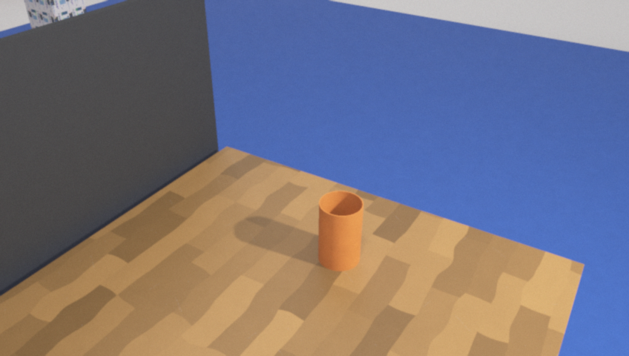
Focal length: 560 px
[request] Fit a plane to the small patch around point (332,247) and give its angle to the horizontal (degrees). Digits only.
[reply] 90
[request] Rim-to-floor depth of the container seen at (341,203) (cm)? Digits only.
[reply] 12.7
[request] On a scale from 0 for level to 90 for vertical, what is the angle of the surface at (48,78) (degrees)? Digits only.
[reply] 90
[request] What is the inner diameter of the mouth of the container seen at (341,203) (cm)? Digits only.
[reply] 7.9
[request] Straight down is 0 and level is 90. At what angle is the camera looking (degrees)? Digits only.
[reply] 57
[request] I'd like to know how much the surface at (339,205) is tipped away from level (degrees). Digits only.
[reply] 90
